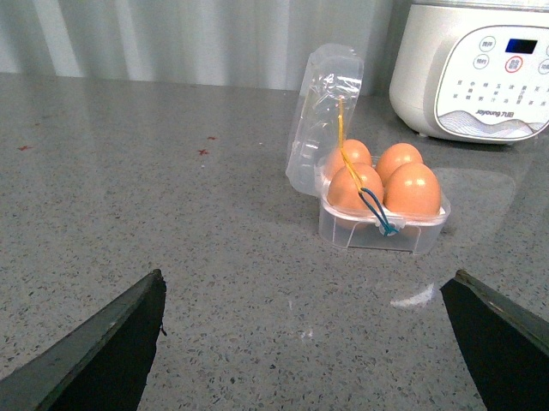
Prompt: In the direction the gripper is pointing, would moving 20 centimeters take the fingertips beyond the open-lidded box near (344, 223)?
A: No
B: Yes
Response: B

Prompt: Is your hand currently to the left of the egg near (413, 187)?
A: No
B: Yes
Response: B

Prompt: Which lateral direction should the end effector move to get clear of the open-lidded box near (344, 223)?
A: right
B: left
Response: B

